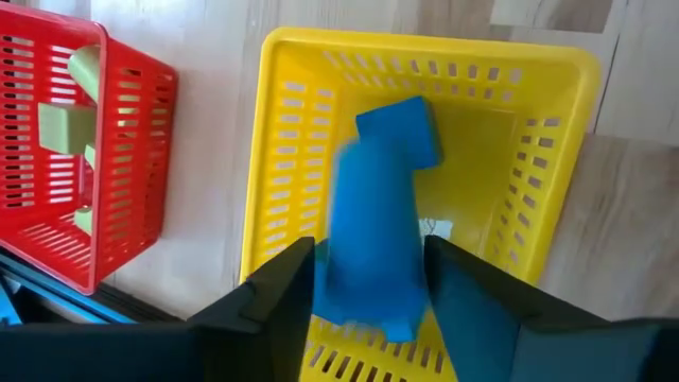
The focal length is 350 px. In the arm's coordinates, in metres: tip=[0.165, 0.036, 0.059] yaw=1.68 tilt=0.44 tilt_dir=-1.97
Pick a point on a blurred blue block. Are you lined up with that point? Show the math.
Blurred blue block: at (371, 249)
Spot straight below the gripper: (373, 253)
Gap right in the picture ≈ 0.003 m
Gap up in the picture ≈ 0.005 m
Picture right, in the arm's axes = (cos(yaw), sin(yaw)) = (cos(1.68), sin(1.68)) = (-0.109, 0.994)
Picture up, in the arm's axes = (-sin(yaw), cos(yaw)) = (-0.994, -0.109)
Move = gap right × picture right + gap up × picture up = 0.003 × (-0.109, 0.994) + 0.005 × (-0.994, -0.109) = (-0.005, 0.002) m
New position = tip + move = (0.165, 0.036) + (-0.005, 0.002) = (0.160, 0.038) m
Length of the move = √((-0.005)² + 0.002²) = 0.005 m
Lined up (within 0.02 m)? 0.005 < 0.02, so yes
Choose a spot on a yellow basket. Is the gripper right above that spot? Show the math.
Yellow basket: at (552, 127)
Spot straight below the gripper: (373, 253)
Gap right in the picture ≈ 0.053 m
Gap up in the picture ≈ 0.040 m
Picture right, in the arm's axes = (cos(yaw), sin(yaw)) = (cos(1.68), sin(1.68)) = (-0.109, 0.994)
Picture up, in the arm's axes = (-sin(yaw), cos(yaw)) = (-0.994, -0.109)
Move = gap right × picture right + gap up × picture up = 0.053 × (-0.109, 0.994) + 0.040 × (-0.994, -0.109) = (-0.046, 0.048) m
New position = tip + move = (0.165, 0.036) + (-0.046, 0.048) = (0.119, 0.084) m
Length of the move = √((-0.046)² + 0.048²) = 0.066 m
Lined up (within 0.02 m)? 0.066 ≥ 0.02, so no
